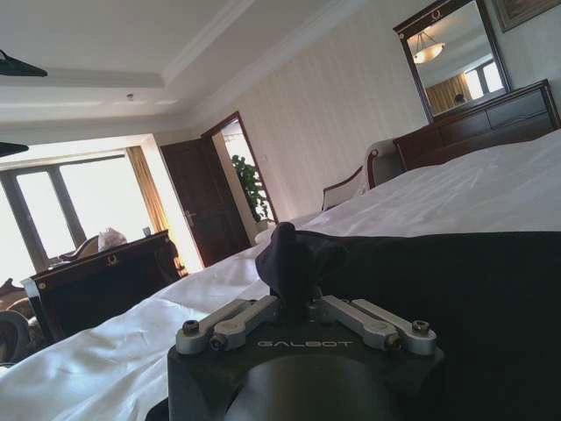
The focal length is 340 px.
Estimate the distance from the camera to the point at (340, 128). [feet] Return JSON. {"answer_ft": 13}
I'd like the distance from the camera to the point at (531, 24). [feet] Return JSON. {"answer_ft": 9}
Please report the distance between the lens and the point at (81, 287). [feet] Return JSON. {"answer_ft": 9}
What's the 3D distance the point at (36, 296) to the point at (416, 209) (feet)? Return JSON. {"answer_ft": 9}
